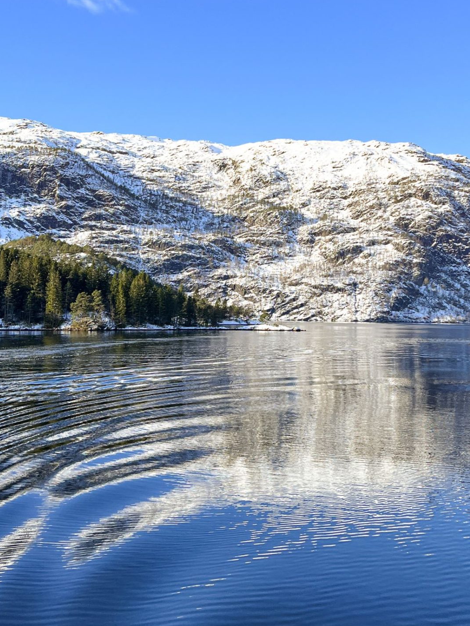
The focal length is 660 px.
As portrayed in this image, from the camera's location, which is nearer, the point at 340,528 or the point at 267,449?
the point at 340,528

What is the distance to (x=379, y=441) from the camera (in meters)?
42.9

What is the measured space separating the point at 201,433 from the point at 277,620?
88.2 feet

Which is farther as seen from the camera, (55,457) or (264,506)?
(55,457)

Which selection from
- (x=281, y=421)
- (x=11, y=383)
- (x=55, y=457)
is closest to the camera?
(x=55, y=457)

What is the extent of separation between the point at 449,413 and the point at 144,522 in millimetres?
36781

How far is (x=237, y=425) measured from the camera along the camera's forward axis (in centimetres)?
4816

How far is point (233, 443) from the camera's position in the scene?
136 feet

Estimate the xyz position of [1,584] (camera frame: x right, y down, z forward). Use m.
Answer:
(-6.38, 7.37, 19.45)

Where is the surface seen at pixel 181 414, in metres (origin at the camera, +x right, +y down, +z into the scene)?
(-4.06, 7.71, 52.36)

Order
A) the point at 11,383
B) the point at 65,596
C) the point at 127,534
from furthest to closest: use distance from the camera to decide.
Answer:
the point at 11,383
the point at 127,534
the point at 65,596

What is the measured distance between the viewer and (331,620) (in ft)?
59.5

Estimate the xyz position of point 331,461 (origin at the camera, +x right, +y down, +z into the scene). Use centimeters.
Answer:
(521, 789, 3669)

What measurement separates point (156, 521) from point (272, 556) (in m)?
5.36

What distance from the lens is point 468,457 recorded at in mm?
37977

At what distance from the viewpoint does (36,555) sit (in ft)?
71.2

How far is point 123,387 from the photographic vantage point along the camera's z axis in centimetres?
6737

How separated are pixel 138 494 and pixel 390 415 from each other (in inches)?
1182

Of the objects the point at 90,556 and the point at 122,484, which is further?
the point at 122,484

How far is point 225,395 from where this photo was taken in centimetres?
6530

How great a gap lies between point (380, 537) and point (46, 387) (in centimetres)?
4752

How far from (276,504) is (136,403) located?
30652 mm

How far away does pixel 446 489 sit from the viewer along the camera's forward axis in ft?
101
